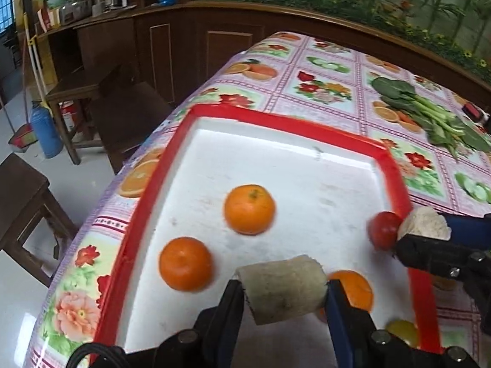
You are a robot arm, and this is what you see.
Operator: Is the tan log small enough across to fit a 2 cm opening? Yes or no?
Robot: no
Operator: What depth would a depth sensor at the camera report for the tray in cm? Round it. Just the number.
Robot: 24
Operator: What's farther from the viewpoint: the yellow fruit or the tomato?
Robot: tomato
